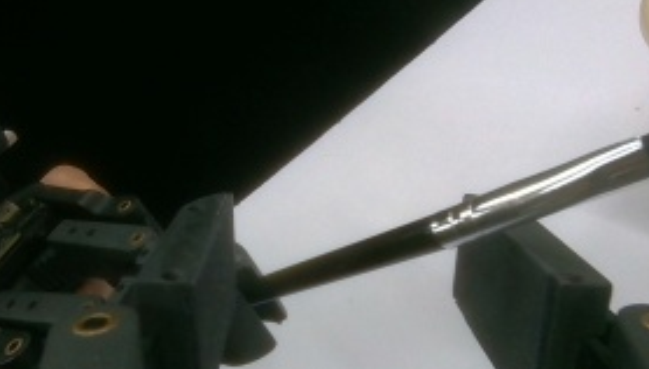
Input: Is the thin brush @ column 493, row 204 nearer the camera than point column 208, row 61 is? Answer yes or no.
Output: Yes
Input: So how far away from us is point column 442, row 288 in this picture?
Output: I'd estimate 282 mm.
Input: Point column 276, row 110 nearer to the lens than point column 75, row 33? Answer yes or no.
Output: No
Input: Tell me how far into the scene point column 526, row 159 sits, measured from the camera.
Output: It's roughly 323 mm from the lens.
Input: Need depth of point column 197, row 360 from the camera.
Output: That's 72 mm.
